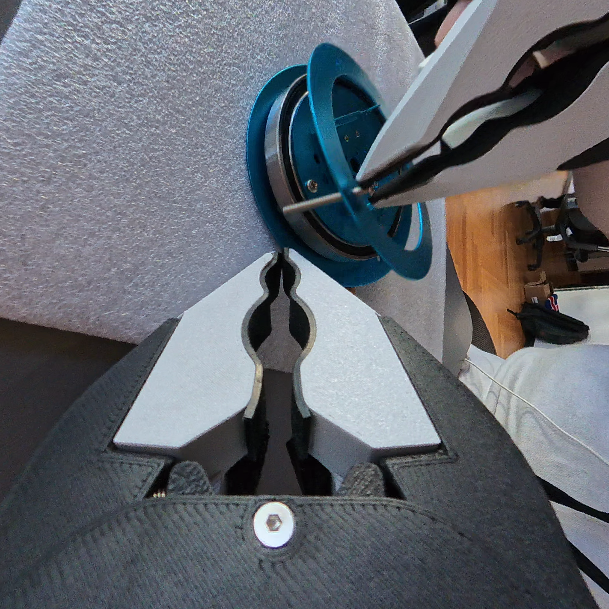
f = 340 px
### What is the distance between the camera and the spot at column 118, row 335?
About 4.3 in.

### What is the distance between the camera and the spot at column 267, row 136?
About 5.8 in.

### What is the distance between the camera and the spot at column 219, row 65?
About 5.6 in.

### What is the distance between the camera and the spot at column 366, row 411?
About 2.9 in.

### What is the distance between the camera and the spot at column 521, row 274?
About 128.4 in.

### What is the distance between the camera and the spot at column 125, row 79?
About 4.4 in.

